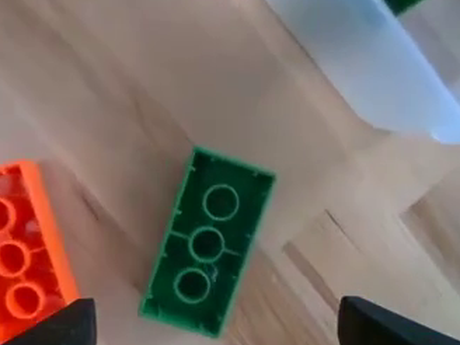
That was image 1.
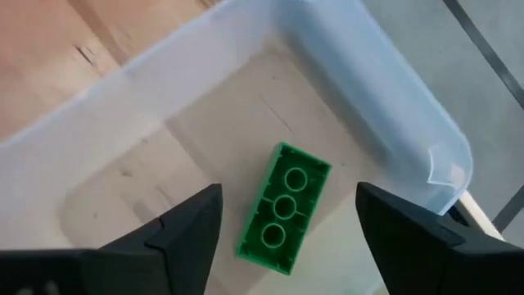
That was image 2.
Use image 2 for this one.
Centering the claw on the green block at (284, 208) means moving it 0.1 centimetres to the left and 2.7 centimetres down.
